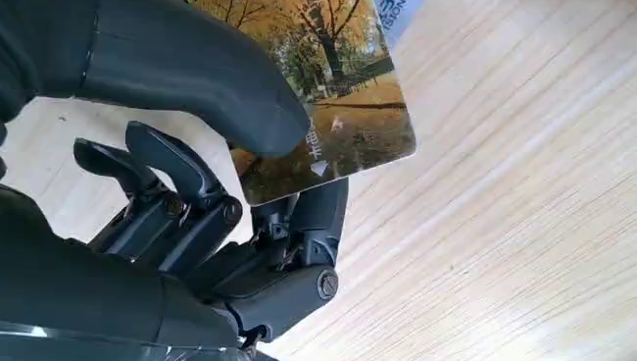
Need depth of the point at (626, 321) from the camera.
around 0.224 metres
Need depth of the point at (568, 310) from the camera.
around 0.219 metres
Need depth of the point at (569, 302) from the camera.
around 0.216 metres
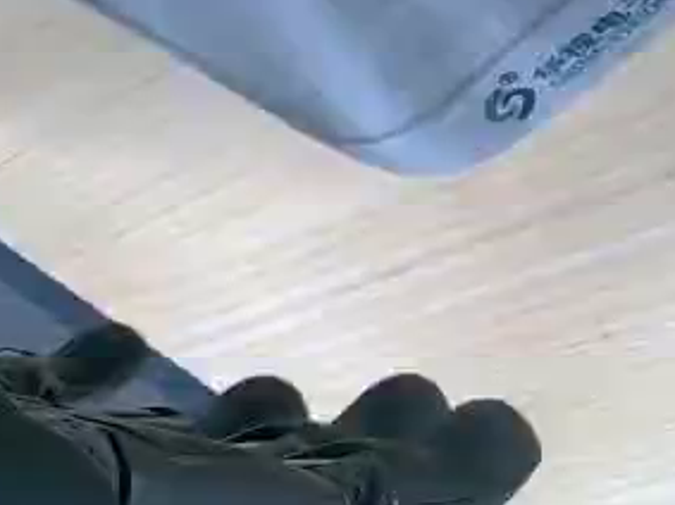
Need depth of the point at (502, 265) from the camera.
around 0.256 metres
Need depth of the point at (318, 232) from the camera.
around 0.252 metres
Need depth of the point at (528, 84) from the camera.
around 0.178 metres
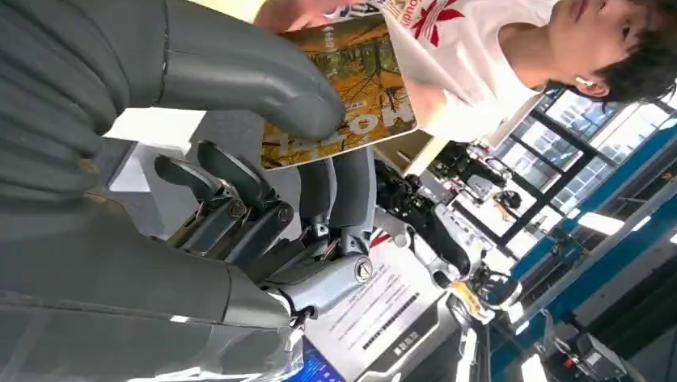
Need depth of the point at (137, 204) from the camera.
around 1.798 metres
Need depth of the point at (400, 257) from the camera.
around 7.145 metres
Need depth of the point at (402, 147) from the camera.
around 2.551 metres
